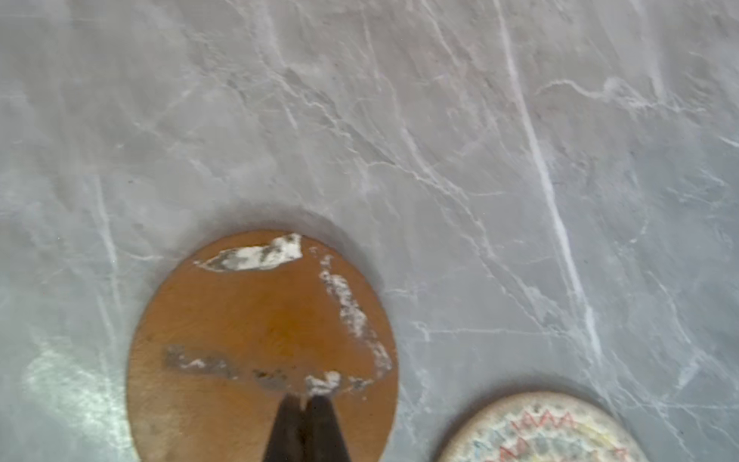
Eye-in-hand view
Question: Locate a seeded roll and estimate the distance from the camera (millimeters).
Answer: No seeded roll in view, so I can't say.

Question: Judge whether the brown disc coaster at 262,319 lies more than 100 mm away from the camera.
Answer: Yes.

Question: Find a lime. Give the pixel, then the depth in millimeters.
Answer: This photo doesn't show any lime.

